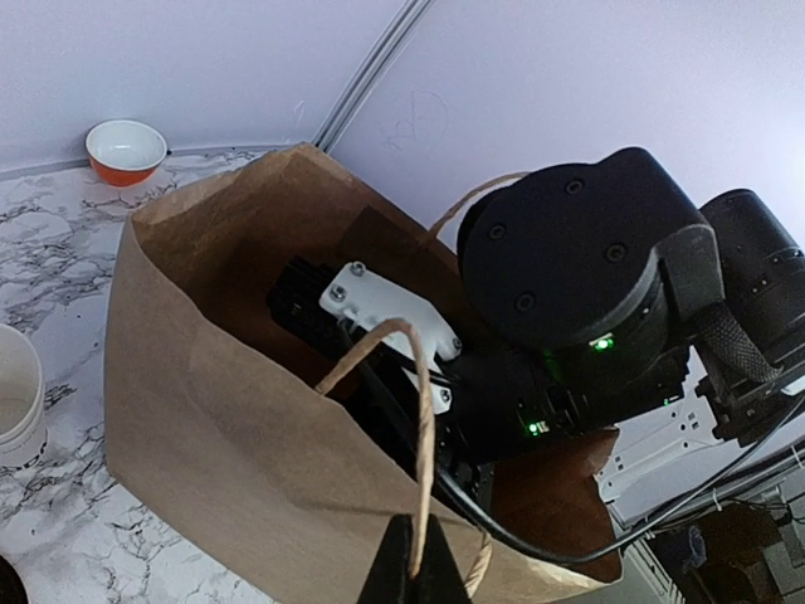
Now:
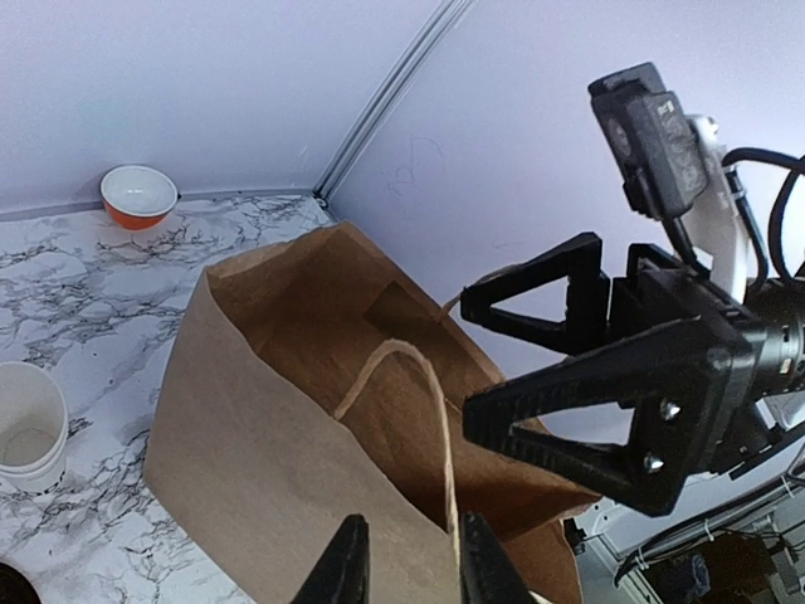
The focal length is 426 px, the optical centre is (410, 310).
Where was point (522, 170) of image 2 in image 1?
[529, 123]
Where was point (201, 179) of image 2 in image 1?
[193, 134]
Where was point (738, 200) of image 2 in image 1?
moved
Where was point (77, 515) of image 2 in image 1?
[60, 490]
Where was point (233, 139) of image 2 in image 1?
[226, 91]
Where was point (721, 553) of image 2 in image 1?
[723, 523]
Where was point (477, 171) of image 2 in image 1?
[481, 124]
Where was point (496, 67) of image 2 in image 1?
[501, 18]
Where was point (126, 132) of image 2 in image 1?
[112, 85]
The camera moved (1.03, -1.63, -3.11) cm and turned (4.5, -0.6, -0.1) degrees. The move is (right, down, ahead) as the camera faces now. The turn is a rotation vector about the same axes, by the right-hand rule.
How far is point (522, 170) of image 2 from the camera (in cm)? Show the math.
Match in image 1: (529, 123)
Lens distortion: too large to triangulate
Depth by eye ≈ 67.5 cm
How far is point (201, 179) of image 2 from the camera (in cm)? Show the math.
Match in image 1: (193, 134)
Lens distortion: too large to triangulate
Depth by eye ≈ 65.9 cm
